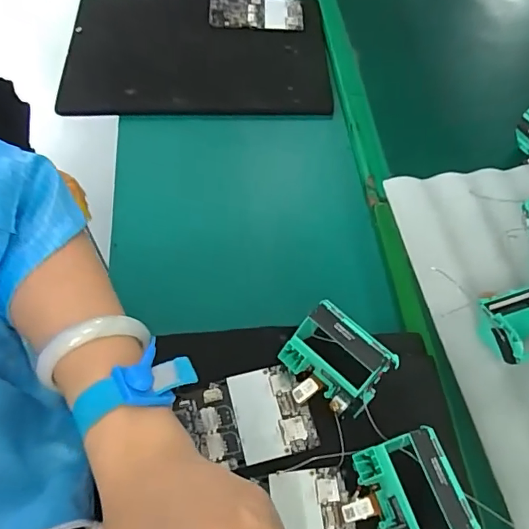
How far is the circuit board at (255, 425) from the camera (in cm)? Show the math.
Edge pixels: (191, 438), (307, 404)
Actual span ≈ 8.6 cm
Apparent span = √((307 − 191)² + (438 − 404)²) = 121 px
Focal length ≈ 480 px
Distance = focal length × actual span ÷ apparent span = 480 × 8.6 ÷ 121 = 34.1 cm
